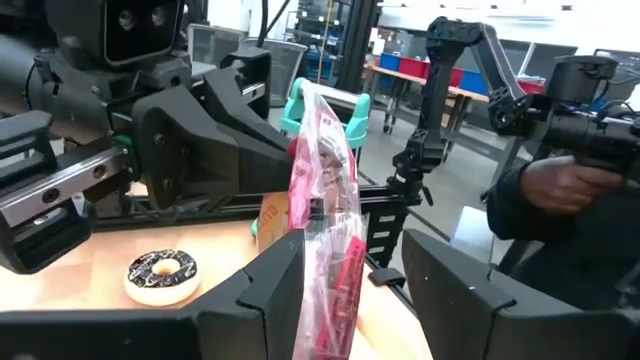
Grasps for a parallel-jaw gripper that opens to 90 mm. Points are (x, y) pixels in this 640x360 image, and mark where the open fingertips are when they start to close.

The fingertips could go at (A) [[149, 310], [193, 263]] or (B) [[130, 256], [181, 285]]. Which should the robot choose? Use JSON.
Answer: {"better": "A", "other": "finger_hits_object"}

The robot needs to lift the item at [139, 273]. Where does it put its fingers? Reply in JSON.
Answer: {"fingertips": [[120, 287], [202, 278]]}

